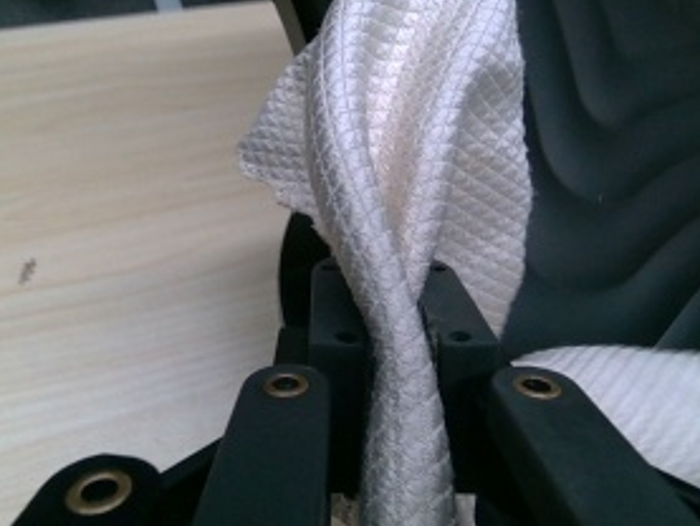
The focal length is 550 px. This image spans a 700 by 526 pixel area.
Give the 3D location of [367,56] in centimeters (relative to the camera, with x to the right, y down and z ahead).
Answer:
(0.3, -3.9, 10.5)

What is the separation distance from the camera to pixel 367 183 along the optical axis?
0.094 meters

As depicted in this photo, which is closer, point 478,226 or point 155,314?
point 478,226

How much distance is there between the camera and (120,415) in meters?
0.239

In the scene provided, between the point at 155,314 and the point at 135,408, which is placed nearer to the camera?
the point at 135,408

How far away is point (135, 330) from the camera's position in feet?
0.866

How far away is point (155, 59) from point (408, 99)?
1.100 ft

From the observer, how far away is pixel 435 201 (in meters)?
0.101

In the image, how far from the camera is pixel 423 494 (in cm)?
7.3

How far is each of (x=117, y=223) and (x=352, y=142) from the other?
0.791 feet

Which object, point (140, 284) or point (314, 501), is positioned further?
point (140, 284)

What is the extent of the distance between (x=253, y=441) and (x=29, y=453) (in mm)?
214

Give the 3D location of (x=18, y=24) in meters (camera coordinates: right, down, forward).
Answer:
(-0.849, -0.613, 1.377)

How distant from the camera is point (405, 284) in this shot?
0.091 metres

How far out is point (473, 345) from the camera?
80 mm

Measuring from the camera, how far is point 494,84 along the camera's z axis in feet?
0.370

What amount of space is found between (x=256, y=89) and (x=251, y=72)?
20 mm

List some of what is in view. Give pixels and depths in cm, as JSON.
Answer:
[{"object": "white cloth", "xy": [415, 160], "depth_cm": 10.0}]
